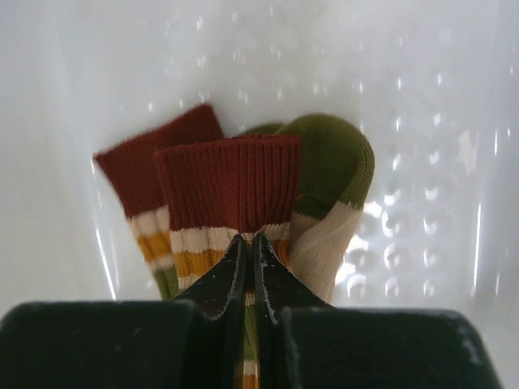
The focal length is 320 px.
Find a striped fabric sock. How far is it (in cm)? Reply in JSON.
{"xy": [229, 186], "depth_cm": 13.4}
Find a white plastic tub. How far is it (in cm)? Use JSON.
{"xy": [96, 72], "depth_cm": 16.7}
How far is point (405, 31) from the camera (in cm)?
13.8
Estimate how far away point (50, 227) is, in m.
0.196
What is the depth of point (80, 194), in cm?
18.6
